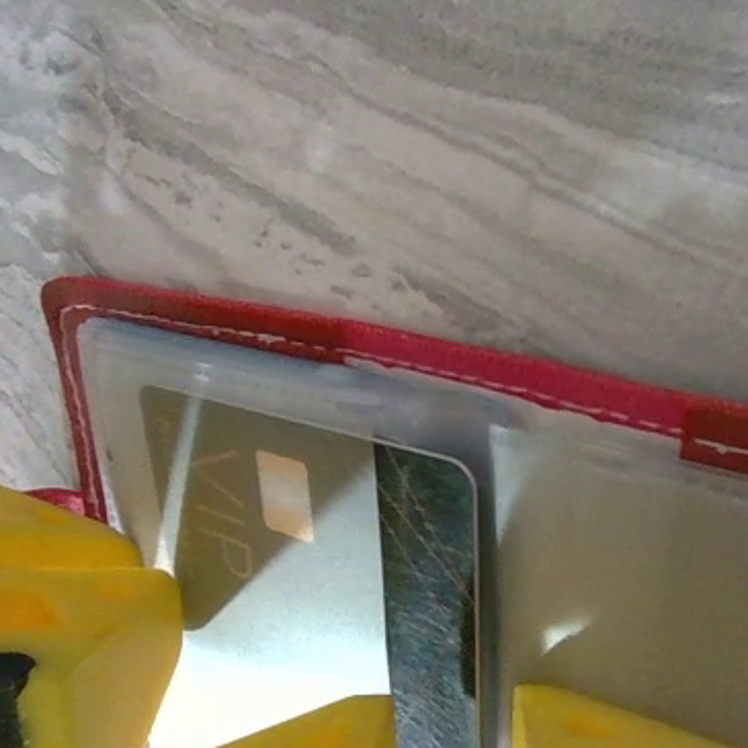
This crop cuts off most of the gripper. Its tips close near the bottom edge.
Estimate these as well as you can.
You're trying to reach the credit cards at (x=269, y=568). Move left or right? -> Left
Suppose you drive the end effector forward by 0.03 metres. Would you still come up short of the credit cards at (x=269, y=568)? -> No
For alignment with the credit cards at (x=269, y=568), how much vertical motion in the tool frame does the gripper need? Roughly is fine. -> Up: 0.01 metres
